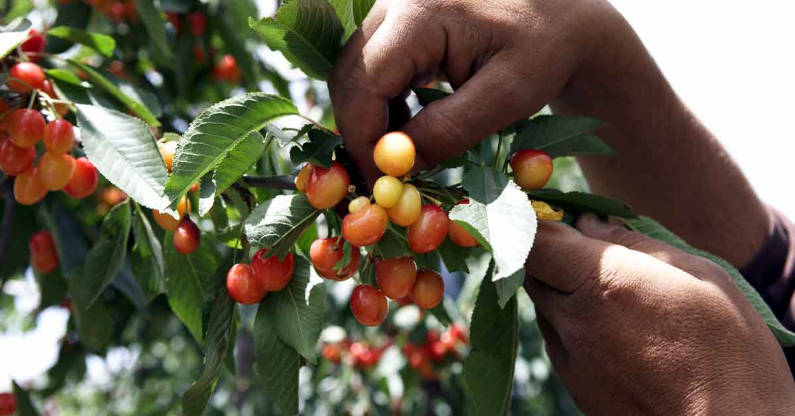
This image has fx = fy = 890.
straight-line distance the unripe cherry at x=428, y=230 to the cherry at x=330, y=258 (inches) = 2.1
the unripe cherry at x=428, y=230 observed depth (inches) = 14.9
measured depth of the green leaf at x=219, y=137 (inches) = 14.7
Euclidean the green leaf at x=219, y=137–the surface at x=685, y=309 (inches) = 8.2
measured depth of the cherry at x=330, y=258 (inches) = 15.9
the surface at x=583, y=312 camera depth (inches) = 15.4
